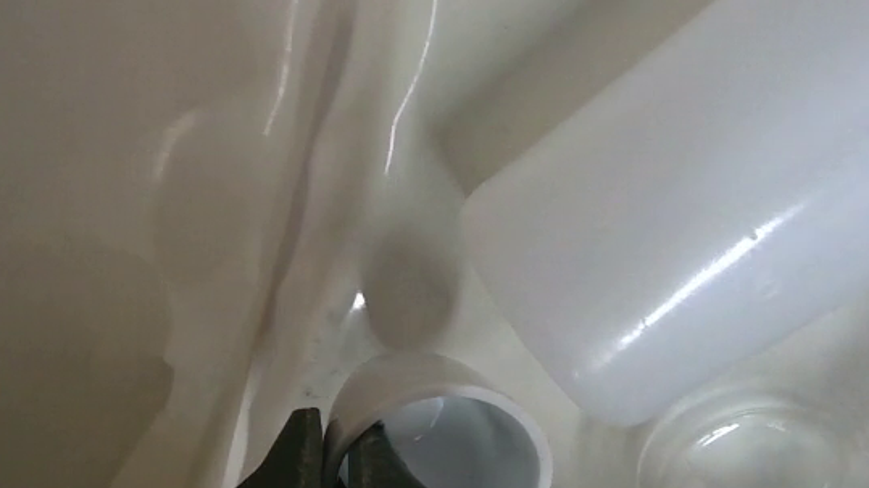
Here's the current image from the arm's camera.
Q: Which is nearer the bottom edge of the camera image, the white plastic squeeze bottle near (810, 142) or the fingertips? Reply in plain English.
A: The fingertips are closer to the bottom edge than the white plastic squeeze bottle near (810, 142).
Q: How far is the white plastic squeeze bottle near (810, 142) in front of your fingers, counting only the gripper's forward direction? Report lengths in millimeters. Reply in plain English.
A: Around 13 mm to go.
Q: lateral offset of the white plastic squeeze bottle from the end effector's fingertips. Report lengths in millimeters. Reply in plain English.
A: Something like 77 mm to the right.
